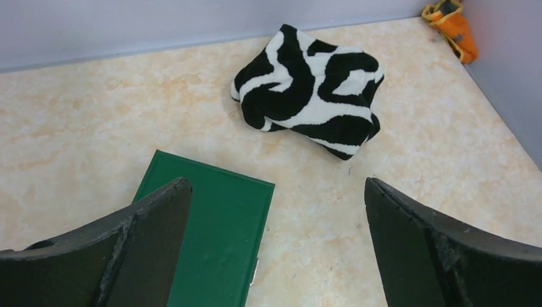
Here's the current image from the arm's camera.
1. I'd like the distance from the camera to pixel <308, 88>.
a) 27.4 cm
b) 53.4 cm
b
2. Let me know the depth of pixel <25, 192>.
a) 100.2 cm
b) 46.0 cm
b
3. dist pixel <308, 88> to pixel <483, 19>?
a) 56.1 cm
b) 27.3 cm
c) 6.4 cm
d) 13.2 cm
a
4. Which is nearer in depth, pixel <395, 224> or pixel <354, 293>?
a) pixel <395, 224>
b) pixel <354, 293>
a
5. Work out whether pixel <149, 255> or pixel <483, 19> is the more distant one.
a) pixel <149, 255>
b) pixel <483, 19>
b
6. From the camera, how far is pixel <181, 128>?
a) 29.2 cm
b) 54.8 cm
b
